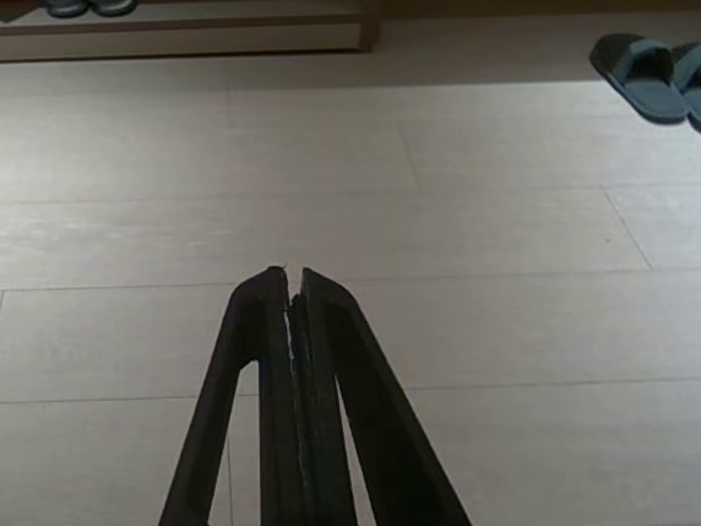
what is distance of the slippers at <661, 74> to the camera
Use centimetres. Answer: 156.0 cm from the camera.
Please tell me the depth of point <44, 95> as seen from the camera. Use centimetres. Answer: That's 140.7 cm.
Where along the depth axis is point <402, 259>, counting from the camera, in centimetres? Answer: Looks like 115.5 cm.
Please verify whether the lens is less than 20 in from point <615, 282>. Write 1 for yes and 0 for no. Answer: 0
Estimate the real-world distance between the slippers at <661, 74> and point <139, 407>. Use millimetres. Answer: 1141 mm or so.
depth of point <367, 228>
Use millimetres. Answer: About 1201 mm from the camera.
